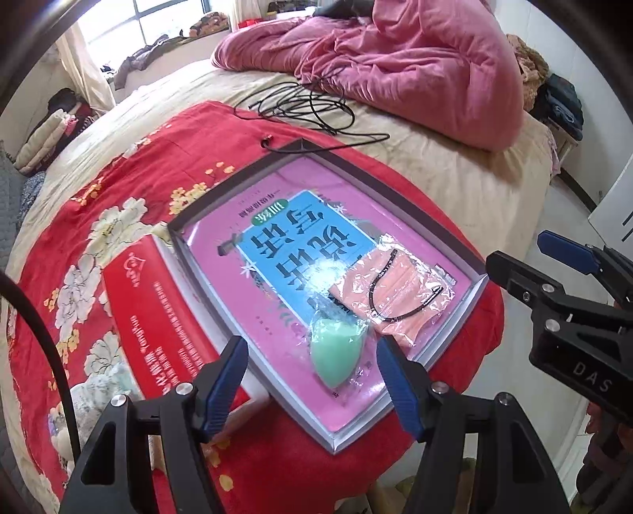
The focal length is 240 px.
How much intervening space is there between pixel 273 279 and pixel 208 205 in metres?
0.140

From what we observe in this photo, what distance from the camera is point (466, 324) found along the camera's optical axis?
0.211 metres

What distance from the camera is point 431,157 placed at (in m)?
0.330

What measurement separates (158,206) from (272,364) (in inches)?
11.98

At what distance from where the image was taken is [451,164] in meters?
0.323

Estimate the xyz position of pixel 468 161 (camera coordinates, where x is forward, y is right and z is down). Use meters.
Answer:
(0.329, 0.270, -0.203)

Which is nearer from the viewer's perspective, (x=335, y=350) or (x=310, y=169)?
(x=335, y=350)

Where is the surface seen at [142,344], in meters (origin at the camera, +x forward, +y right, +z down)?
(0.137, -0.123, 0.049)

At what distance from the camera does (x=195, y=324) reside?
0.151m

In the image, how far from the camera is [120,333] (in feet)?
0.459

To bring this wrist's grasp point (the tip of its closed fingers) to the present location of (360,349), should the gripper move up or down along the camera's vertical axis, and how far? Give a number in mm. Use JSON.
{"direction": "down", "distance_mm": 21}

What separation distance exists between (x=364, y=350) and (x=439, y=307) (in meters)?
0.080

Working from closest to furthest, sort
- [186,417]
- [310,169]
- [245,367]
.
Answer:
[186,417]
[245,367]
[310,169]

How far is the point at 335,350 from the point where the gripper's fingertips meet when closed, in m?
0.054

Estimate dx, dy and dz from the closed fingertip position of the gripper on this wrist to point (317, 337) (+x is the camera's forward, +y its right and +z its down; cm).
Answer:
(5.4, 0.2, 1.2)

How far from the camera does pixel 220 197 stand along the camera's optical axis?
0.945 ft

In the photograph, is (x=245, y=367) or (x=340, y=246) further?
(x=340, y=246)

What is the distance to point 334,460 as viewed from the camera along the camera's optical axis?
16.4 centimetres

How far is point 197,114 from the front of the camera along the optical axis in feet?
1.464

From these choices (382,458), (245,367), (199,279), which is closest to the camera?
(245,367)

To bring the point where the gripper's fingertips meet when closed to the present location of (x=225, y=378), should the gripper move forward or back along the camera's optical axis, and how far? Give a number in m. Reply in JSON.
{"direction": "back", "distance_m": 0.045}

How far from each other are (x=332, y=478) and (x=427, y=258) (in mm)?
238

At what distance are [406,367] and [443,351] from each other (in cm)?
11.3

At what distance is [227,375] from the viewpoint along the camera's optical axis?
0.088 meters

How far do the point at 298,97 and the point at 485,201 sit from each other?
468 mm

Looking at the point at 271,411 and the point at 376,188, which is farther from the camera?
the point at 376,188

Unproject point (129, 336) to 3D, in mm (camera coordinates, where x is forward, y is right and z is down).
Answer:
(139, -138, 45)
